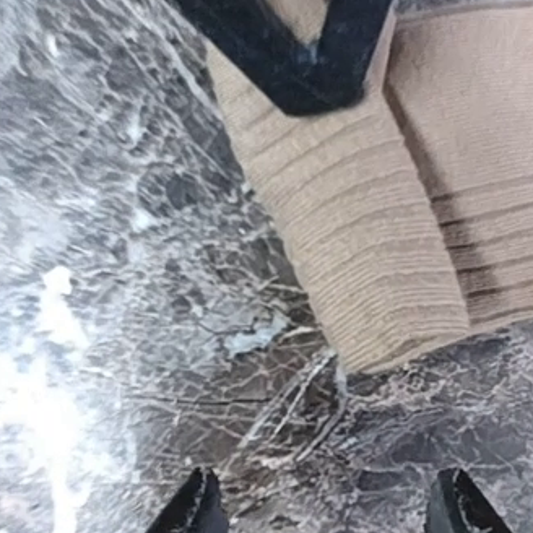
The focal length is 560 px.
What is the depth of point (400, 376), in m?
0.134
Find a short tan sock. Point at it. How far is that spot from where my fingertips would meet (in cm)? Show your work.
Where the fingertips would meet: at (327, 511), depth ≈ 9.4 cm
Short tan sock: at (519, 171), depth ≈ 13.1 cm
Ahead = object depth - fingertip depth = 13.1 - 9.4 = 3.7 cm
Right of the fingertips ≈ 4.8 cm
Down from the fingertips ≈ -6.6 cm
Total distance = sqrt(ahead^2 + right^2 + down^2) = sqrt(3.7^2 + 4.8^2 + (-6.6)^2) = 9.0 cm
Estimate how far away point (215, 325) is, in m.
0.126
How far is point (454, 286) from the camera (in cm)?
10.6
